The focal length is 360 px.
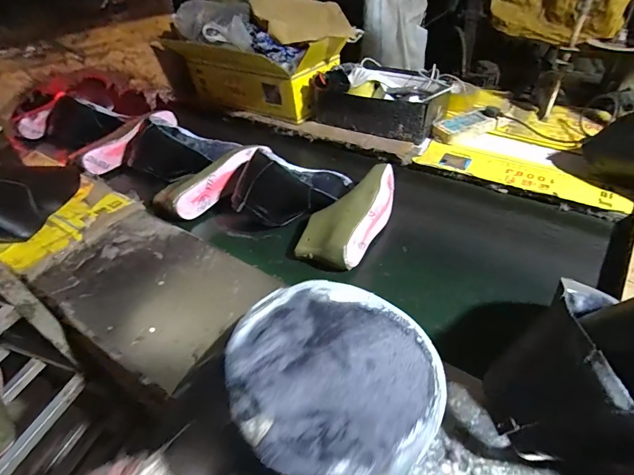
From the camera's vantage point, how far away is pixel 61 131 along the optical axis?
43.85 inches

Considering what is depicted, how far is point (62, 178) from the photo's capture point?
2.794ft

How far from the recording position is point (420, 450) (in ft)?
1.071

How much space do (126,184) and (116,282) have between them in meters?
0.425

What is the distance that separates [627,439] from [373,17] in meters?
1.614

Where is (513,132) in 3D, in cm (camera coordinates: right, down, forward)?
(50.4, -26.8, 88.5)

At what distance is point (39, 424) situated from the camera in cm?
63.7

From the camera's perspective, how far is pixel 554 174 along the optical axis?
2.456 feet

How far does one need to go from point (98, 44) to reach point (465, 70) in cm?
195.7

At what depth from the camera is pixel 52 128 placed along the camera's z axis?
3.667 feet

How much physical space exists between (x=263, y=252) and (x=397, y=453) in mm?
433

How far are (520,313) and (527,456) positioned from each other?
18.6cm

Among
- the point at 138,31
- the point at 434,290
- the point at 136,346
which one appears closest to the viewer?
the point at 136,346

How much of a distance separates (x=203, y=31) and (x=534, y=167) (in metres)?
0.872

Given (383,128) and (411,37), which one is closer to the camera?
(383,128)

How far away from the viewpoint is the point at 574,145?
31.09 inches

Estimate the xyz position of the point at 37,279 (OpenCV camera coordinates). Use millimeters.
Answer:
(-456, 69, 627)

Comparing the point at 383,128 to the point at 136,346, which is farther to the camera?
the point at 383,128

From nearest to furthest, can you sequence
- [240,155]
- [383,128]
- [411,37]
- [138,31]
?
[240,155]
[383,128]
[138,31]
[411,37]

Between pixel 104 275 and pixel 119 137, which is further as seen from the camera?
pixel 119 137

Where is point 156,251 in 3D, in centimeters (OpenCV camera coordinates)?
(-28.3, 2.5, 66.5)

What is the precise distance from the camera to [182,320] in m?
0.545

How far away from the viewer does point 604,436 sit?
324mm
